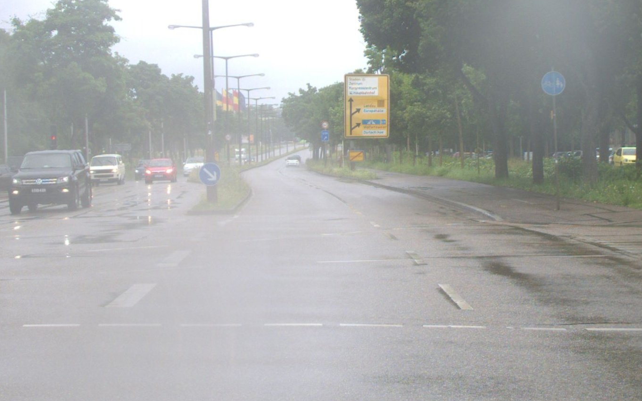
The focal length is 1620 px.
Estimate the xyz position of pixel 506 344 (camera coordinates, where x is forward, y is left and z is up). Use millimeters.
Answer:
(13014, -1487, -1144)

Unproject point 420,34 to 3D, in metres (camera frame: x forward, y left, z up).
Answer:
(69.78, -4.31, 7.12)

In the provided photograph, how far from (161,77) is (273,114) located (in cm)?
304

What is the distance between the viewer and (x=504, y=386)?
1076 cm

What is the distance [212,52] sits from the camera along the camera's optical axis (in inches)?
1647

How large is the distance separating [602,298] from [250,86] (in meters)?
25.6

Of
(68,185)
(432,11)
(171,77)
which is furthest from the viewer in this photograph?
(432,11)

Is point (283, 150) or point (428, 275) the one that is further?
point (283, 150)

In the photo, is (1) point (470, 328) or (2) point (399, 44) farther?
(2) point (399, 44)

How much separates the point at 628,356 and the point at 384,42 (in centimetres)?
5617

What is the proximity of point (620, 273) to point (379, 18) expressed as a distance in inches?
1907

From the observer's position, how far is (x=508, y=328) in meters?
14.2

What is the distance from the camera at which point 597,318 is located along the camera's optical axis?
48.8ft

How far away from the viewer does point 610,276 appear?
18758mm

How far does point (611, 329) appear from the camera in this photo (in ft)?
46.1

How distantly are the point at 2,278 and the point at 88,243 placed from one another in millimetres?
7465

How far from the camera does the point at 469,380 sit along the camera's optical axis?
35.9ft

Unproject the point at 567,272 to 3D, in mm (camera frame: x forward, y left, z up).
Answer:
(19533, -2963, -863)

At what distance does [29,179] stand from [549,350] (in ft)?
116

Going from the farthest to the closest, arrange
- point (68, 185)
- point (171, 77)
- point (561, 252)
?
point (68, 185) → point (171, 77) → point (561, 252)

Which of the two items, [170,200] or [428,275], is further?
[170,200]

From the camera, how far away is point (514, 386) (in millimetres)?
10770

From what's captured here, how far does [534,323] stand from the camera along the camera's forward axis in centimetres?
1445
